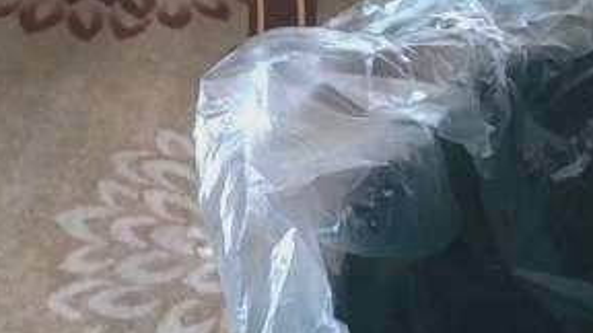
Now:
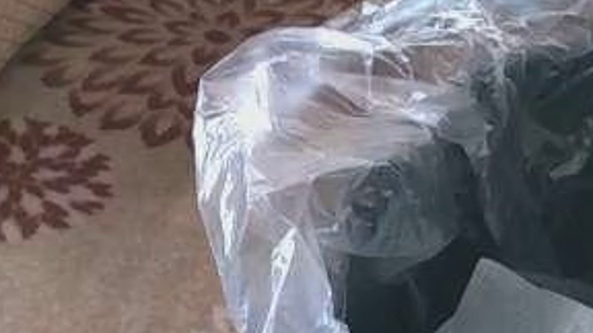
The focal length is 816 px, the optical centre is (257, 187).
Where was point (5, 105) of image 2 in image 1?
out of view
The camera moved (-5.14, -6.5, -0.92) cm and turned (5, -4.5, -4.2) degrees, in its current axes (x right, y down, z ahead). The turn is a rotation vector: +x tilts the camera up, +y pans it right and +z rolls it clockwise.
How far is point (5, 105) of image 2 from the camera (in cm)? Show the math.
Match in image 1: out of view, so can't triangulate
Depth ~ 104.0 cm
